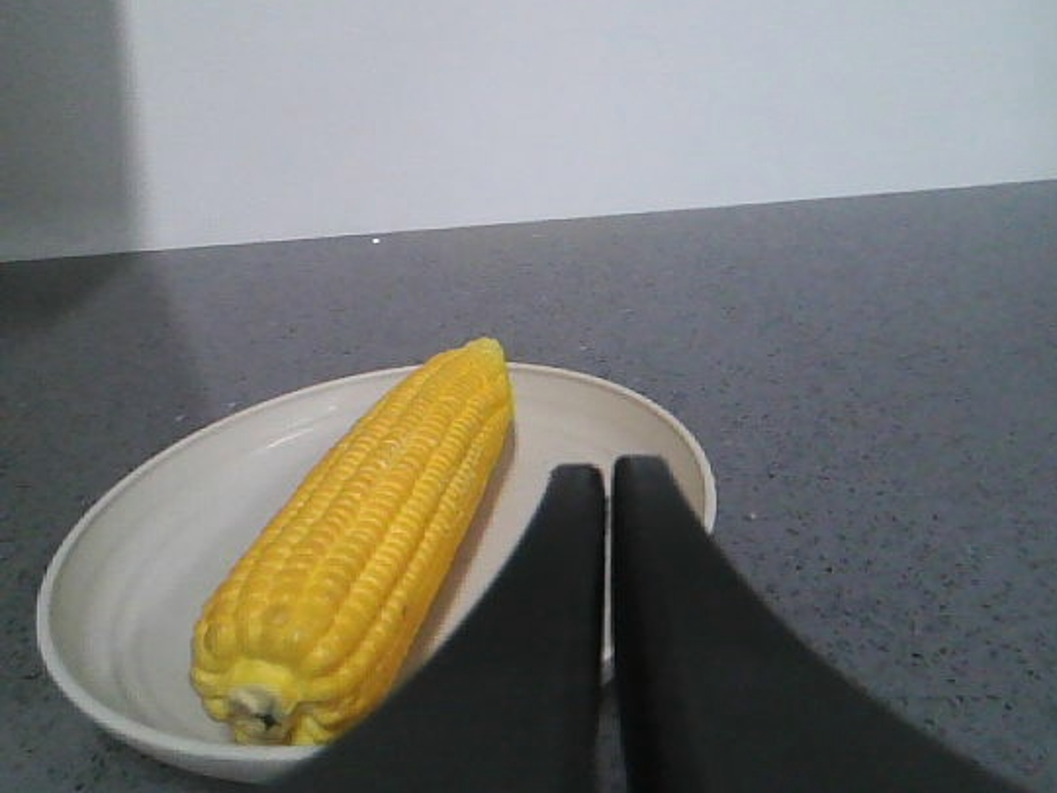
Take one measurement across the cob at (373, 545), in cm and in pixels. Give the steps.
True size ≈ 4.7 cm
Opposite edges: (299, 487), (434, 594)
Apparent size = √((434 − 299)² + (594 − 487)²) = 172 px
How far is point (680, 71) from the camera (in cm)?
65.6
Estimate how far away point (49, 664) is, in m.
0.229
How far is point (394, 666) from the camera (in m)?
0.243
